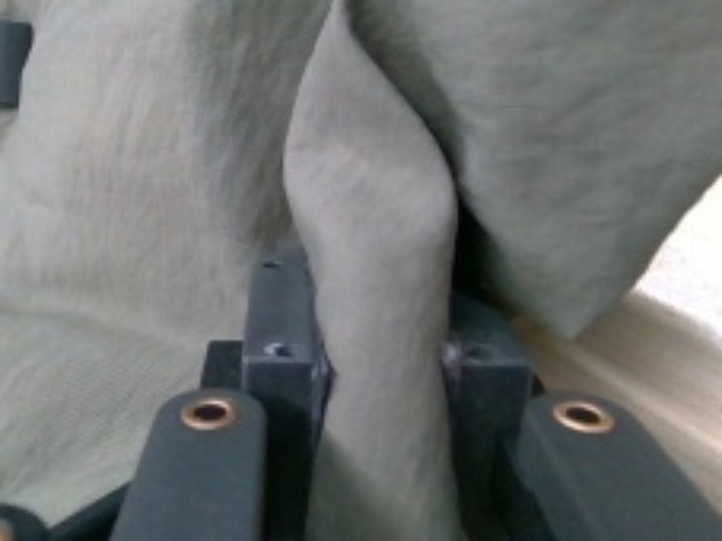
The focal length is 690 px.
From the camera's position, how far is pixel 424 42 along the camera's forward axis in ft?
0.276

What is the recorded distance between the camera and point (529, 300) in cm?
9.6

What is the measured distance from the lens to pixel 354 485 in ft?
0.245

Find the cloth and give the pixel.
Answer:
[170, 109]

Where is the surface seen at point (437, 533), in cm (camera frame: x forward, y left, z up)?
(7.5, -0.8, -2.8)

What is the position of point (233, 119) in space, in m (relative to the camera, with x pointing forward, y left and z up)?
(0.115, 0.022, 0.026)

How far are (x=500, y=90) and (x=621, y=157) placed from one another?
0.65 inches

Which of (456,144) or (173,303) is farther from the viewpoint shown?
(173,303)

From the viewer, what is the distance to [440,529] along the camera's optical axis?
0.247ft

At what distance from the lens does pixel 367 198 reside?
8.2 centimetres

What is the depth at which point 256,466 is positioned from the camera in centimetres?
6.2

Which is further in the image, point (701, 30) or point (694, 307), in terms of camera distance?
point (694, 307)

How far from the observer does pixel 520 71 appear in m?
0.082

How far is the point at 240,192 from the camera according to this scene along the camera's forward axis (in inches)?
4.73

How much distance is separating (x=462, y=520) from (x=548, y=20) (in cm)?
5.8

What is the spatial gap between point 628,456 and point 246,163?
0.251ft

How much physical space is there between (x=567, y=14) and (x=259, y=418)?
5.6cm

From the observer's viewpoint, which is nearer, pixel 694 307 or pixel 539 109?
pixel 539 109
